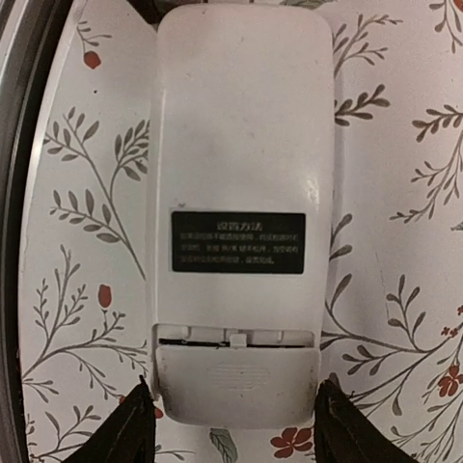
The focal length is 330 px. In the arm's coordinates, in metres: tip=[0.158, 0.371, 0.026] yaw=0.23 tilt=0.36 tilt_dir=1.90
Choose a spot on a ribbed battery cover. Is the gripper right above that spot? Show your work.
Ribbed battery cover: pixel (237, 389)
Spot straight below the gripper: (233, 397)
Error right in the picture: about 0.001 m
Error up in the picture: about 0.004 m
Picture right, in the arm's axes = (cos(yaw), sin(yaw)) = (cos(0.23), sin(0.23)) = (0.974, 0.228)
Picture up, in the arm's axes = (-sin(yaw), cos(yaw)) = (-0.228, 0.974)
Move = error right * picture right + error up * picture up = 0.001 * (0.974, 0.228) + 0.004 * (-0.228, 0.974) = (0.000, 0.004) m
Target = tip + move = (0.158, 0.371) + (0.000, 0.004) = (0.158, 0.375) m
Distance to move = sqrt(0.000^2 + 0.004^2) = 0.004 m
Lined up (within 0.02 m)? 0.004 < 0.02, so yes
